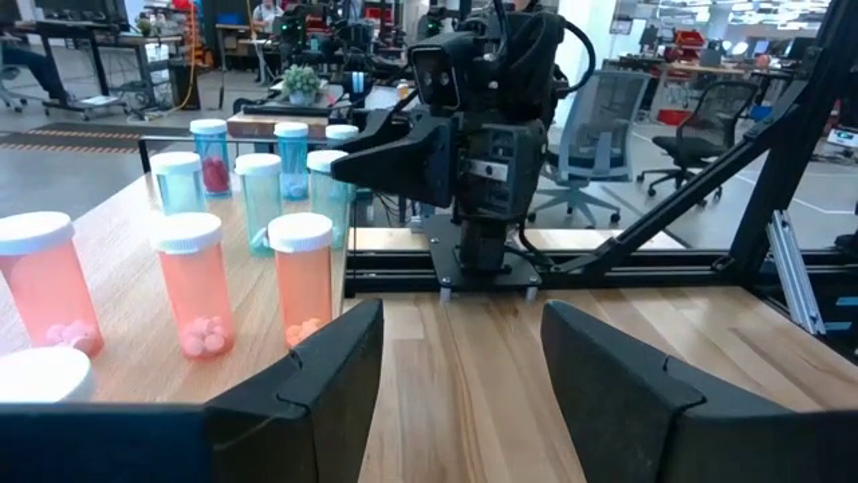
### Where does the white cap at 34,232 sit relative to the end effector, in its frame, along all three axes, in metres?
left: 0.161 m, up: 0.004 m, forward: 0.058 m

